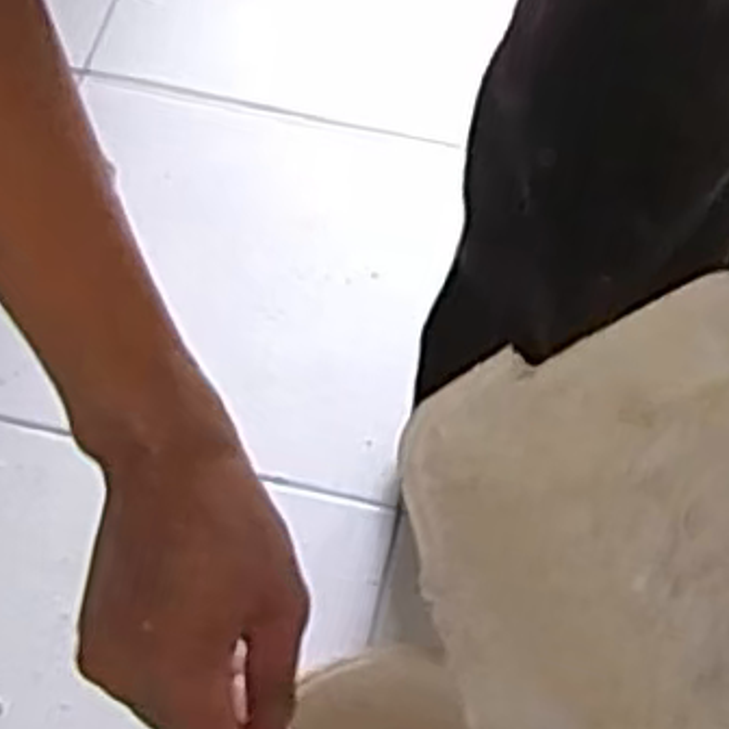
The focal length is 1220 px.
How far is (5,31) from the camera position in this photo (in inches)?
13.08

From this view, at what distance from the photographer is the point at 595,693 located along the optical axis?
358 mm

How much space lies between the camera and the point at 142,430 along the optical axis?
38.4 centimetres

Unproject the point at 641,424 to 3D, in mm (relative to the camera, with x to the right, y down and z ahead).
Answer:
(81, 19, 366)

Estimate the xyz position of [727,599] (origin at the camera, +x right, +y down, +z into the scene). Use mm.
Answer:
(105, 69, 356)

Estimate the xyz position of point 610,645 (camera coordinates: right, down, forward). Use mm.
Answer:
(74, 85, 365)

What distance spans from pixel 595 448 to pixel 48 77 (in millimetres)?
190

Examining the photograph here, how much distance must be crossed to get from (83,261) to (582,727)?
0.201 metres

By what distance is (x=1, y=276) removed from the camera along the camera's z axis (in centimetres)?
37.2

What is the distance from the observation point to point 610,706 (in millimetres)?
359

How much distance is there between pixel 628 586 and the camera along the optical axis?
370mm

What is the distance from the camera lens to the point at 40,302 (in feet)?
1.234

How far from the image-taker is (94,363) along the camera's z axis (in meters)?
0.376

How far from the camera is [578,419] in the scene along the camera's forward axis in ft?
1.195
